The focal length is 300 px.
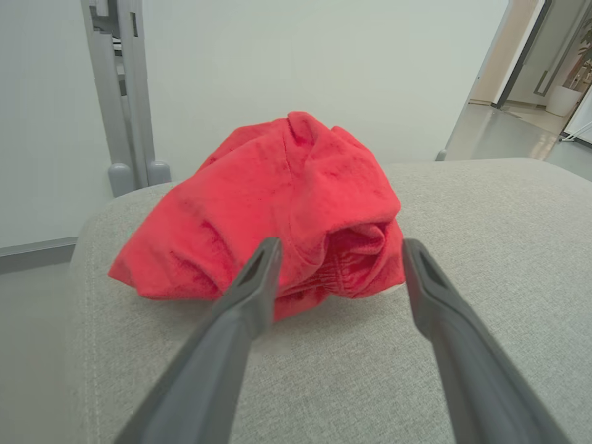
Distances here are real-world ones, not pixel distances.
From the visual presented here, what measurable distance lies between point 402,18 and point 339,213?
2.315 feet

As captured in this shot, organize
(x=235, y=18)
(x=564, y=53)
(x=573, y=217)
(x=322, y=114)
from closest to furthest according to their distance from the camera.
(x=573, y=217) < (x=235, y=18) < (x=322, y=114) < (x=564, y=53)

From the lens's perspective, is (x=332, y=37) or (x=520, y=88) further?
(x=520, y=88)

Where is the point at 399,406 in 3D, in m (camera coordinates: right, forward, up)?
(0.065, 0.179, -0.115)

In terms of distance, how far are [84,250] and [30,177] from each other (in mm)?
360

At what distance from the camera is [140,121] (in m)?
0.57

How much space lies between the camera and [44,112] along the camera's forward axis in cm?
50.3

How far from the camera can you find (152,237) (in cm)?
19.4

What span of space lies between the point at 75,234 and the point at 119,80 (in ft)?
1.05

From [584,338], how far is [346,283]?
0.787 ft

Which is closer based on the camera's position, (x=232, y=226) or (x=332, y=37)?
(x=232, y=226)

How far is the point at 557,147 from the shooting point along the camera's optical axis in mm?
2339

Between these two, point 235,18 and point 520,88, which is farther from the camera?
point 520,88

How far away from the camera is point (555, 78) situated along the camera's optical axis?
325.4 centimetres

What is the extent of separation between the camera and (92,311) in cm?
24.8

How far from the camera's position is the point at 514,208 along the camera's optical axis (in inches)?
16.18

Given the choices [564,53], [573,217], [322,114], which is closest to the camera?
[573,217]

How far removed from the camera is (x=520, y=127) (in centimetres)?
270.5

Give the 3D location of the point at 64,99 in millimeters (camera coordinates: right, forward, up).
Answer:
(-366, 505, 194)

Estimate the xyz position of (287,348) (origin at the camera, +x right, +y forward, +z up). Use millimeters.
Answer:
(-5, 206, -86)

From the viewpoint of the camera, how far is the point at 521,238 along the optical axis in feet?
1.12

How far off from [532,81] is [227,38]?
4.09 metres

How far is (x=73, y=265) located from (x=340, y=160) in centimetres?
28.8
